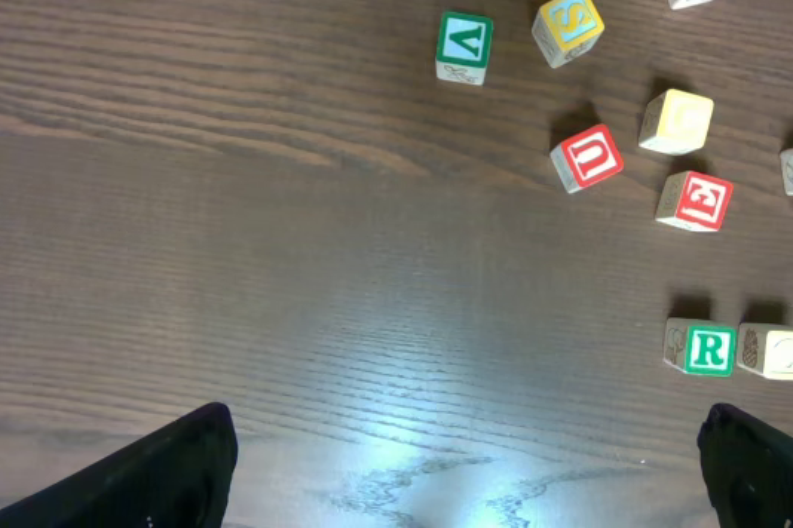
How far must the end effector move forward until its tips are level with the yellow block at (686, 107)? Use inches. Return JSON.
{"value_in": 8.8}
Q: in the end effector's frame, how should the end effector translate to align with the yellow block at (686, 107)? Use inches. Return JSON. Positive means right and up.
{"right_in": 5.2, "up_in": 1.2}
